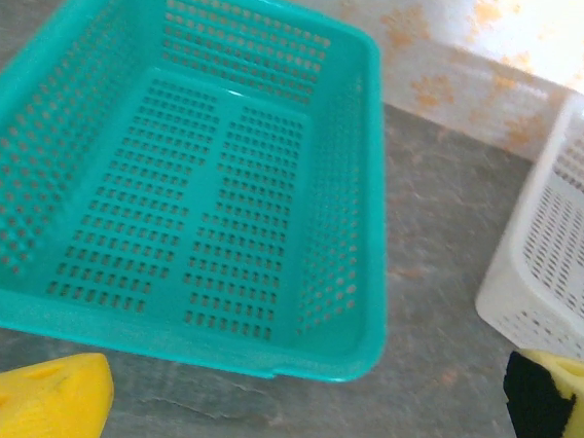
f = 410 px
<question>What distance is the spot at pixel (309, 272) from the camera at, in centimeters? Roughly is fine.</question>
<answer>About 33 cm.</answer>
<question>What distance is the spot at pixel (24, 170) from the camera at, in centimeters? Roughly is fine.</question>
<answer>About 27 cm.</answer>
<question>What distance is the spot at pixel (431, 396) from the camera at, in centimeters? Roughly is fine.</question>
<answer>About 33 cm.</answer>
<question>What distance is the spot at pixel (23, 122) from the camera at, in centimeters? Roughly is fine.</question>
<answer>About 26 cm.</answer>
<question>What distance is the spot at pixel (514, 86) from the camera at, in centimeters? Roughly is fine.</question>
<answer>About 49 cm.</answer>
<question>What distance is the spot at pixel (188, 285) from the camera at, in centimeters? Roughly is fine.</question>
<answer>About 32 cm.</answer>
